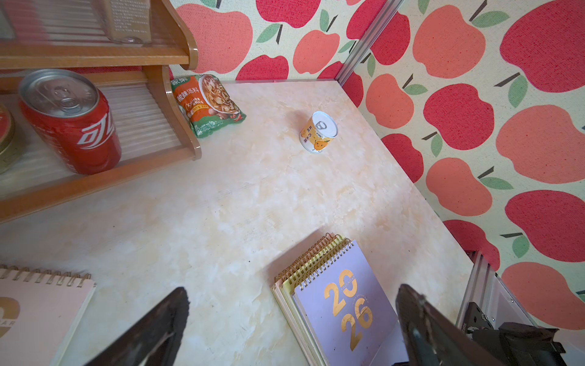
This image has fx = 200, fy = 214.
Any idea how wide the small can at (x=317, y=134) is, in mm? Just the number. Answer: 65
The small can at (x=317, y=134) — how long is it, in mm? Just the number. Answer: 94
